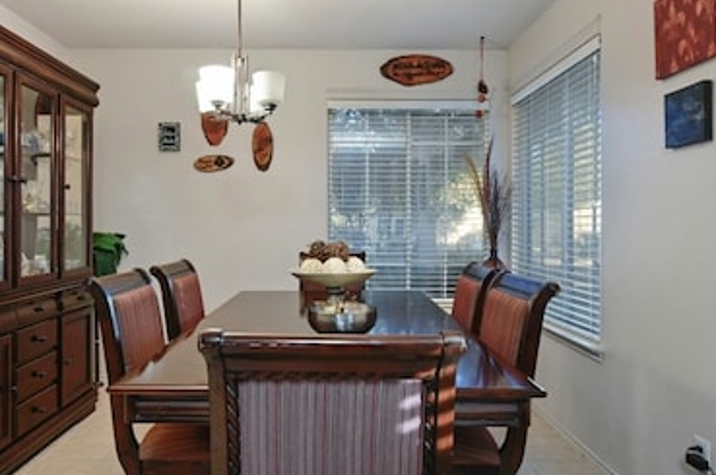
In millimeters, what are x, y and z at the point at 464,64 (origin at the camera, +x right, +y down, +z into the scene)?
(783, -1300, 4230)

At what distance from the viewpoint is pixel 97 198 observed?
405cm

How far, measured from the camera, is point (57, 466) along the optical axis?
8.60ft

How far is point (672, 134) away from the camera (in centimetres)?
220

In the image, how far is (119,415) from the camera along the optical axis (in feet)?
5.35

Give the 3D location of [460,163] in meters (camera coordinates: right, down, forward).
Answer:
(0.77, -0.57, 4.32)

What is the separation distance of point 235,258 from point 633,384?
8.79ft

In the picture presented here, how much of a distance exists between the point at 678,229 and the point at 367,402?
5.59 ft

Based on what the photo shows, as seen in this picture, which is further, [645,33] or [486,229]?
[486,229]

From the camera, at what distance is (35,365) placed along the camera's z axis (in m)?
2.69

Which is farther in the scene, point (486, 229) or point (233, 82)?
point (486, 229)

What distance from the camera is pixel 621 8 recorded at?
2.60 metres

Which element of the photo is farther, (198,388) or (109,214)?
(109,214)

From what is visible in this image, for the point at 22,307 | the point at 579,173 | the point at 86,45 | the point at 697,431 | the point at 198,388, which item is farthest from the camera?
the point at 86,45

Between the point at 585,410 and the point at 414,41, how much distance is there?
8.53ft

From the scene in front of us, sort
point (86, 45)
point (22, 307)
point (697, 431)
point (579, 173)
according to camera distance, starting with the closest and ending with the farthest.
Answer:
point (697, 431), point (22, 307), point (579, 173), point (86, 45)

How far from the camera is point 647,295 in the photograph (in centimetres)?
241

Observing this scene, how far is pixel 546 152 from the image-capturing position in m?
3.65

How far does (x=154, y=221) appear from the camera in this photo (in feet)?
13.4

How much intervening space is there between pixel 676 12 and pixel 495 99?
2104 mm

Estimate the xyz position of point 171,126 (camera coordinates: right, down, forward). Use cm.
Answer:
(-140, -83, 404)

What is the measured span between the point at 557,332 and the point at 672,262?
1.15 meters

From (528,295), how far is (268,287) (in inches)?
103
